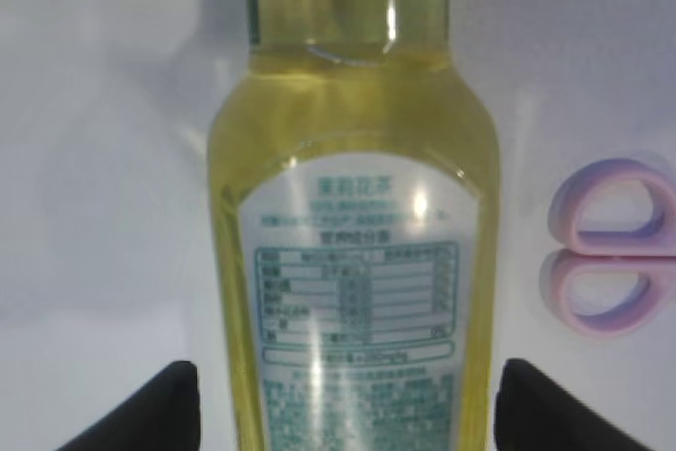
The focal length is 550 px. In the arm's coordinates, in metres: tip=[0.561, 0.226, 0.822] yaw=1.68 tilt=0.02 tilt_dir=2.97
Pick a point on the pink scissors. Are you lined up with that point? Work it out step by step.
Pink scissors: pixel (659, 253)
Where the gripper would land: (351, 416)
Offset right in the picture ≈ 0.092 m
Offset up in the picture ≈ 0.019 m
Picture right, in the arm's axes = (cos(yaw), sin(yaw)) = (cos(1.68), sin(1.68)) = (-0.109, 0.994)
Picture up, in the arm's axes = (-sin(yaw), cos(yaw)) = (-0.994, -0.109)
Move = offset right × picture right + offset up × picture up = 0.092 × (-0.109, 0.994) + 0.019 × (-0.994, -0.109) = (-0.029, 0.089) m
New position = tip + move = (0.561, 0.226) + (-0.029, 0.089) = (0.532, 0.315) m
Length of the move = √((-0.029)² + 0.089²) = 0.094 m
Lined up (within 0.02 m)? 0.094 ≥ 0.02, so no
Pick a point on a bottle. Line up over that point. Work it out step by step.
Bottle: pixel (354, 149)
Where the gripper would land: (351, 416)
Offset right in the picture ≈ -0.001 m
Offset up in the picture ≈ 0.058 m
Picture right, in the arm's axes = (cos(yaw), sin(yaw)) = (cos(1.68), sin(1.68)) = (-0.109, 0.994)
Picture up, in the arm's axes = (-sin(yaw), cos(yaw)) = (-0.994, -0.109)
Move = offset right × picture right + offset up × picture up = -0.001 × (-0.109, 0.994) + 0.058 × (-0.994, -0.109) = (-0.058, -0.007) m
New position = tip + move = (0.561, 0.226) + (-0.058, -0.007) = (0.503, 0.219) m
Length of the move = √((-0.058)² + (-0.007)²) = 0.058 m
Lined up before the move (within 0.02 m)? 0.058 ≥ 0.02, so no
